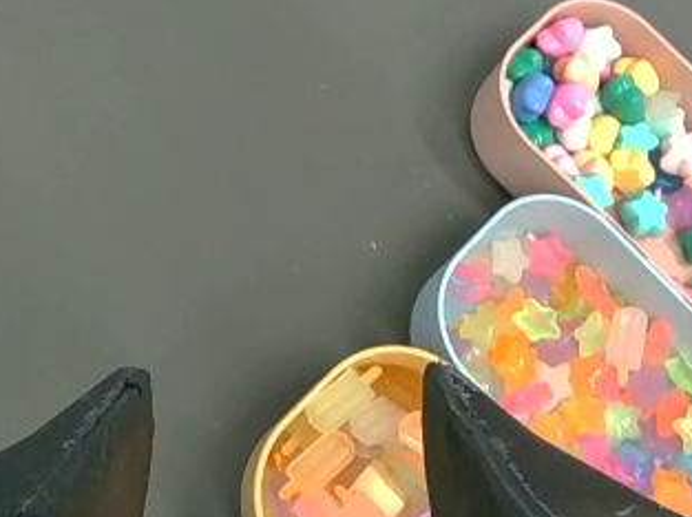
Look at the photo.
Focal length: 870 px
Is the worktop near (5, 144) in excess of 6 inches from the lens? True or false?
True.
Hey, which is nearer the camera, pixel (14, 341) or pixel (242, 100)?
Pixel (14, 341).
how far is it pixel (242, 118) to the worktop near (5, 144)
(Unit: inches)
4.2 inches.
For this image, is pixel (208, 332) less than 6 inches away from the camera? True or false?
False.
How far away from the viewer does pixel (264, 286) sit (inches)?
14.8 inches.
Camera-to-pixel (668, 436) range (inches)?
15.4 inches.
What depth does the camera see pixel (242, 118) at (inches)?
15.8 inches.
